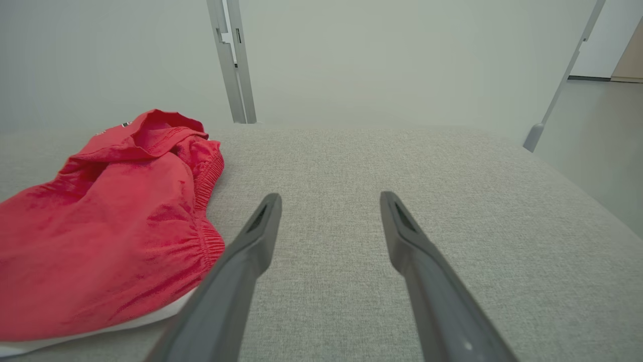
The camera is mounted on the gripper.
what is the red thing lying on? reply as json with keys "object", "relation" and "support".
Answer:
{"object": "red cloth item", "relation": "on", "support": "grey textured surface"}
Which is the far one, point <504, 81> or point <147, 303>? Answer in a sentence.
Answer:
I think point <504, 81>.
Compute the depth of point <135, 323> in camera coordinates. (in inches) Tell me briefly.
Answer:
Somewhere near 6.4 inches.
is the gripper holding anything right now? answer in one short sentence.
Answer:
no, the gripper is open with nothing between its fingers.
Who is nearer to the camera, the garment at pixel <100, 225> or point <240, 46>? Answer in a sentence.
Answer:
The garment at pixel <100, 225> is the nearer one.
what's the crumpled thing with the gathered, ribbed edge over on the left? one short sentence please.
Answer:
it's a piece of red fabric that looks like a garment.
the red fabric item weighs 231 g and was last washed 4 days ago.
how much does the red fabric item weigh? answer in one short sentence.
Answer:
the red fabric item weighs 231 g.
